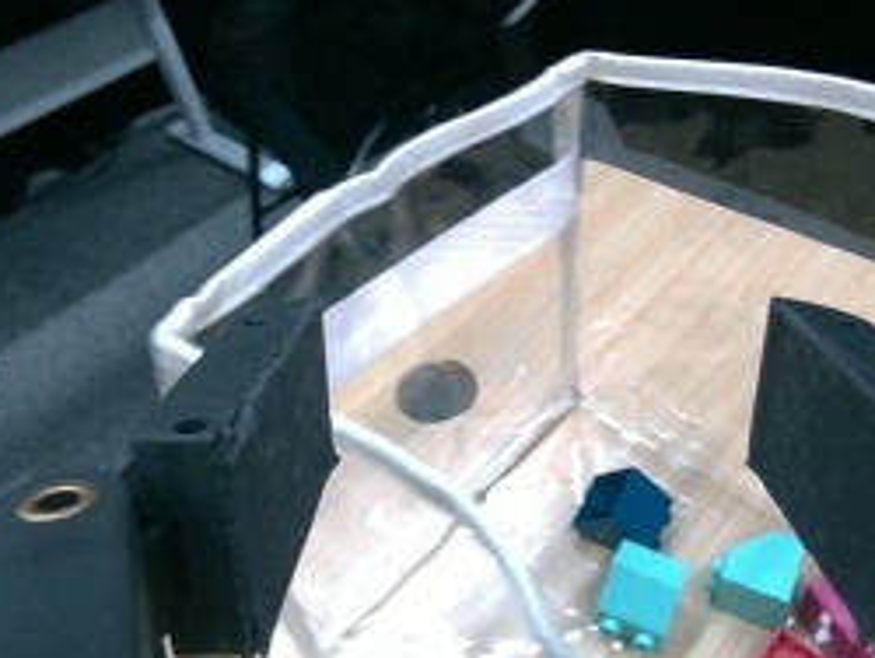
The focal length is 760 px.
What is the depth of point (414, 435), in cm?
36.2
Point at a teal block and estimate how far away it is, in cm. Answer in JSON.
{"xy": [642, 593], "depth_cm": 33.6}
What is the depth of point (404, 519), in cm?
39.8
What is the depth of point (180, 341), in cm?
19.4
